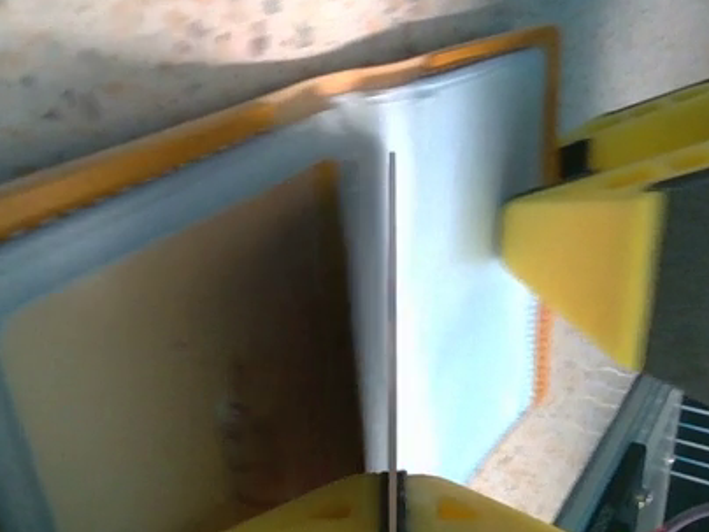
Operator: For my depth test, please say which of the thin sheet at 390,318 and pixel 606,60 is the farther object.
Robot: Probably pixel 606,60.
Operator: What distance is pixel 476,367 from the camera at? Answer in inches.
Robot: Approximately 6.2 in.
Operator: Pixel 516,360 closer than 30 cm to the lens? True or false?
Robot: True
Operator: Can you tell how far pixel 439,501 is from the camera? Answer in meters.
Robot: It's about 0.080 m away.
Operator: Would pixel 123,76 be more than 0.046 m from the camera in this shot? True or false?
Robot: True
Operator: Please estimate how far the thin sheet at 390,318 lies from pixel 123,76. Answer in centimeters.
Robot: The distance is about 6.4 cm.
